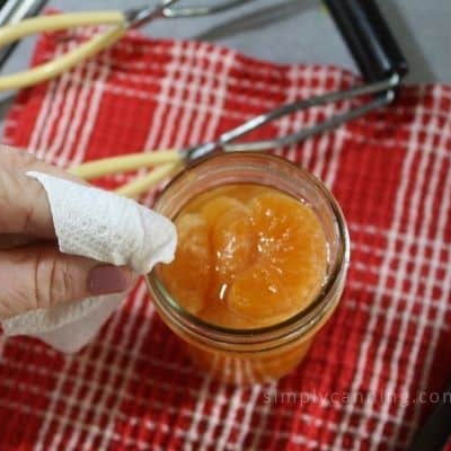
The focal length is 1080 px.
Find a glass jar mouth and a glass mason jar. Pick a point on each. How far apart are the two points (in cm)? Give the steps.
Glass jar mouth: at (276, 328), depth: about 36.8 cm
Glass mason jar: at (266, 339), depth: about 37.2 cm
Offset in the image plane: about 0.5 cm
Depth offset = 37.2 - 36.8 = 0.4 cm
Distance = sqrt(offset in the image plane^2 + depth offset^2) = sqrt(0.5^2 + 0.4^2) = 0.6 cm
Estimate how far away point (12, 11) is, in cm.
51.6
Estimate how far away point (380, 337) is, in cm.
45.8
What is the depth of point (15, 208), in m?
0.34
